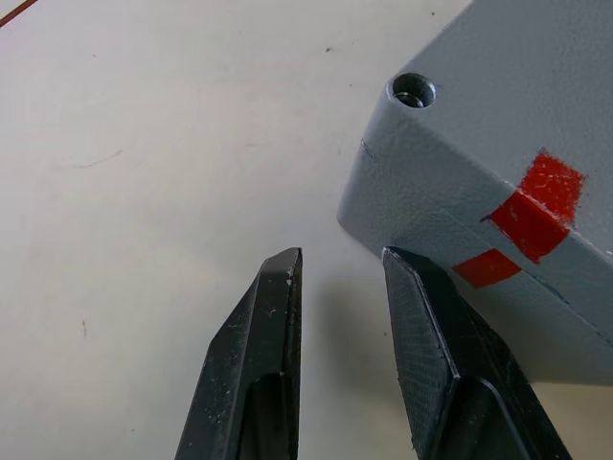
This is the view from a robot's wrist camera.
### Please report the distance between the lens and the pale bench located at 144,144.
0.119 meters

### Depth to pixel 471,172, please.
0.060 meters

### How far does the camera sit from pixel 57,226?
0.106 meters

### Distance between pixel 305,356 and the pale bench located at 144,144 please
0.081 meters

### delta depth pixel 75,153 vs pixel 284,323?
0.048 meters

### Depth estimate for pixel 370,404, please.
0.090 meters

